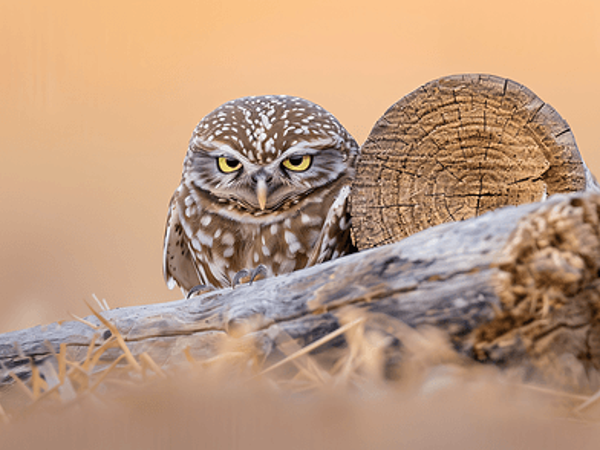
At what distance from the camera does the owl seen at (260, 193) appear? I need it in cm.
Roughly 37.8 cm
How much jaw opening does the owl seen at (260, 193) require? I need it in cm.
Roughly 10.3 cm
